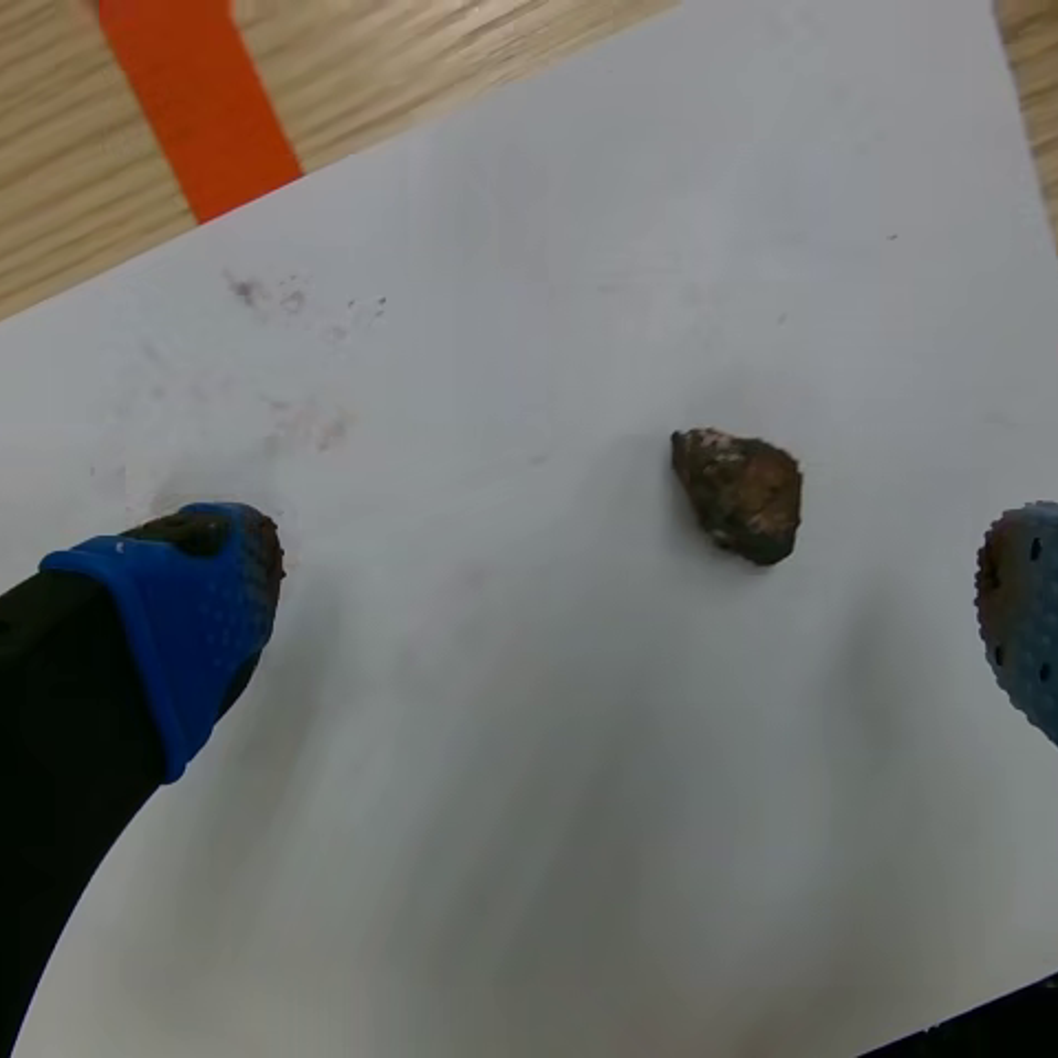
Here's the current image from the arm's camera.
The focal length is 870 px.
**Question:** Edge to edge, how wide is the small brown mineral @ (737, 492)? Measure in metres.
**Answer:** 0.019 metres

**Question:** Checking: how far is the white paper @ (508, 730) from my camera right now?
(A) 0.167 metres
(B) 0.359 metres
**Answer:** (A)

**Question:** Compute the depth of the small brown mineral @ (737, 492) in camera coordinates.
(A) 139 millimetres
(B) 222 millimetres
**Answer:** (A)

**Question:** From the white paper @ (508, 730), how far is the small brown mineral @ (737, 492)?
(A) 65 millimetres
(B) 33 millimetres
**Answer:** (A)

